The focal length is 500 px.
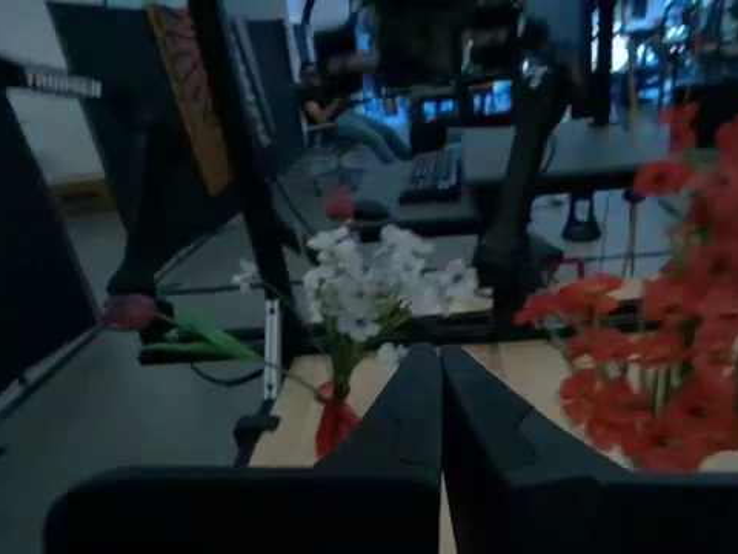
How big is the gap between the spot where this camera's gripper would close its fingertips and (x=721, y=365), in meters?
0.250

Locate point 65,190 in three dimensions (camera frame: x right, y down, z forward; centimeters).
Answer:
(-221.4, -63.4, 372.2)

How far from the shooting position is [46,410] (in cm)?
236.8

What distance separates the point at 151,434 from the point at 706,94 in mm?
4851

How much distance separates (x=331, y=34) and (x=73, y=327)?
9.707ft

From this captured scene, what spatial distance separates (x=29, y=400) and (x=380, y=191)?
2164 mm

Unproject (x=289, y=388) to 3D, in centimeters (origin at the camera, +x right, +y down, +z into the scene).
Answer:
(-11.9, 16.8, 75.8)

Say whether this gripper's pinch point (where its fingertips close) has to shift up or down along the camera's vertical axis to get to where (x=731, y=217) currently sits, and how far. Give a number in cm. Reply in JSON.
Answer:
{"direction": "up", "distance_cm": 5.5}

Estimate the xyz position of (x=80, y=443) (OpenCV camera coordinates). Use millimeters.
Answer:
(-1193, 692, 2105)

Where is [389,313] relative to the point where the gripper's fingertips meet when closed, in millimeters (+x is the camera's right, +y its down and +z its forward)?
(3, 13, 334)

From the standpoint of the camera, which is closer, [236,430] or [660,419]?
[660,419]

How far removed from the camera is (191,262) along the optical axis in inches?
145.99

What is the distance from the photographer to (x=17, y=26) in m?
3.434

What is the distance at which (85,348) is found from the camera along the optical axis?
285.0 cm

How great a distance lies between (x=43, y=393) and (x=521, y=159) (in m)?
2.665

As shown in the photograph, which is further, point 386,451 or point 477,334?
point 477,334

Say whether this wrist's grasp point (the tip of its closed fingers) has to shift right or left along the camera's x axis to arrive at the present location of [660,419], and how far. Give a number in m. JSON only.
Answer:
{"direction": "right", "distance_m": 0.157}

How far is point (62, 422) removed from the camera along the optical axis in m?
2.260

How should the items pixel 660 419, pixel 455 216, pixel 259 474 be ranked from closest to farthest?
pixel 259 474, pixel 660 419, pixel 455 216

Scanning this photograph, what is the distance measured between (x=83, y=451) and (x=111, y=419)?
0.185m

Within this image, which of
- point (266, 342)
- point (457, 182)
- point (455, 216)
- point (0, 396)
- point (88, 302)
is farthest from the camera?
point (88, 302)

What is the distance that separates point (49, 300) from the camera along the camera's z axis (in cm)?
272.0

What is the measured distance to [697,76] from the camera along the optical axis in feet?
13.730

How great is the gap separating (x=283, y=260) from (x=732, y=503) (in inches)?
29.66

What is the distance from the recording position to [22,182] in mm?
2602

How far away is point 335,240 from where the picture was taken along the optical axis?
443 millimetres
